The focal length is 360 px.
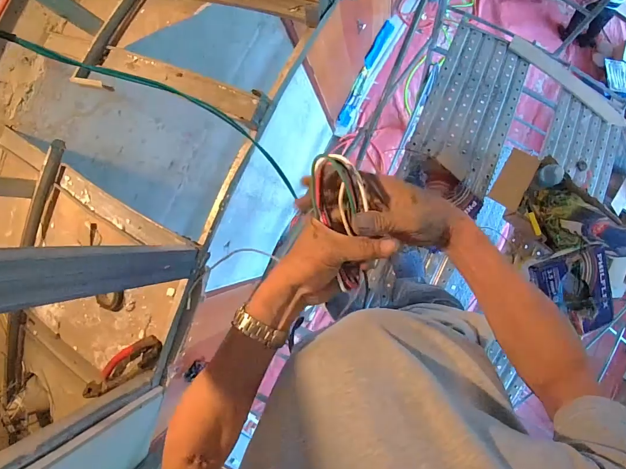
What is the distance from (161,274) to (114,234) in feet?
0.754

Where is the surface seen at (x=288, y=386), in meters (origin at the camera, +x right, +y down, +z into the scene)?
(-0.028, 0.161, 0.360)

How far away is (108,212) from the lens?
611 millimetres

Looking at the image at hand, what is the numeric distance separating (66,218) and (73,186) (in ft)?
0.226

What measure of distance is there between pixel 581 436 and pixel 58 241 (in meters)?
0.919

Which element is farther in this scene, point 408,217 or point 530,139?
point 530,139

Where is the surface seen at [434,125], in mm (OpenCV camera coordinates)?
(527, -492, 1486)

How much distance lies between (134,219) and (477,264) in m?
0.553

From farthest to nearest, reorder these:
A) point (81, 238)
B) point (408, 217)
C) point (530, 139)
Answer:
point (530, 139), point (81, 238), point (408, 217)

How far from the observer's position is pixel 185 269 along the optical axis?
53.0 centimetres

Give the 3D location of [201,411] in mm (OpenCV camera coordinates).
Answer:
(-128, 195, 356)

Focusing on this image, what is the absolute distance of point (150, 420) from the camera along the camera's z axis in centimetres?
57.1

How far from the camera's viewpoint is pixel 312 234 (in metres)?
0.382

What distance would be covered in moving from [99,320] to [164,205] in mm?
1102

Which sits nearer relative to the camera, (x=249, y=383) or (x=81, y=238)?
(x=249, y=383)

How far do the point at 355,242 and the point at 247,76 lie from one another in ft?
5.233

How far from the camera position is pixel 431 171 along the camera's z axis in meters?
1.419

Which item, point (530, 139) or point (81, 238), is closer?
point (81, 238)

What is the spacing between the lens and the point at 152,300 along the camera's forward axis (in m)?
0.596

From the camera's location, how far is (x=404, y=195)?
0.379 metres

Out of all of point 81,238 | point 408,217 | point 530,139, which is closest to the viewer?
point 408,217

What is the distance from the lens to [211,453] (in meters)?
0.356

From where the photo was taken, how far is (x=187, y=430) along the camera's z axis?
0.349 m
